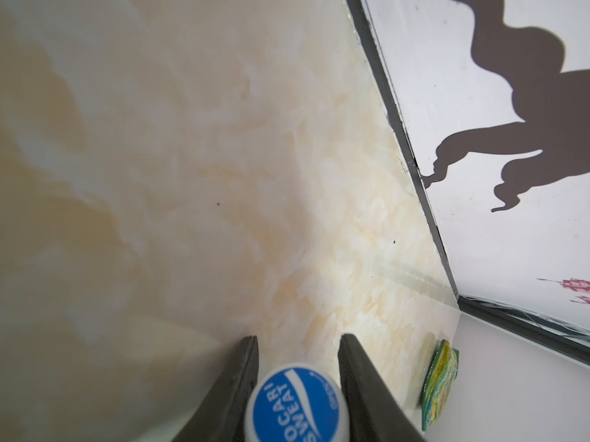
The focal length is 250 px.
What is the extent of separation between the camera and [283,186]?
96 millimetres

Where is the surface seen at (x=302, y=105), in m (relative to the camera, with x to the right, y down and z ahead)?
(0.003, -0.042, 0.094)

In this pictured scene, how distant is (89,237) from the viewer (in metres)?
0.057

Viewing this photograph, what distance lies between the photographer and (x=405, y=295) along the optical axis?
9.54 inches

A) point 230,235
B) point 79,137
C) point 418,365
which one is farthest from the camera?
point 418,365

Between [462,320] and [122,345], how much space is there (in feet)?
2.628

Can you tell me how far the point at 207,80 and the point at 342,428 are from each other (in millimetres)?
95

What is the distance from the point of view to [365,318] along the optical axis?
182 mm

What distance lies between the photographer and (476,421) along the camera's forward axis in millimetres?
580

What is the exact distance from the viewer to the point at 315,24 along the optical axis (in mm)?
90

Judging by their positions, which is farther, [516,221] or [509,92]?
[516,221]

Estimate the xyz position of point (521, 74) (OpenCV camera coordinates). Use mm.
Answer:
(132, -80, 140)

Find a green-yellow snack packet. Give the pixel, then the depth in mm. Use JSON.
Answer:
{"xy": [438, 382], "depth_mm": 413}

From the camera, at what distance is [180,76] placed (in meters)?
0.062

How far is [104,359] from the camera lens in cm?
6.5

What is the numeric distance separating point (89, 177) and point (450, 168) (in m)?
0.264

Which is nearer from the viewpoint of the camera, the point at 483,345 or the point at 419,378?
the point at 419,378

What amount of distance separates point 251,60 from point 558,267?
0.469m
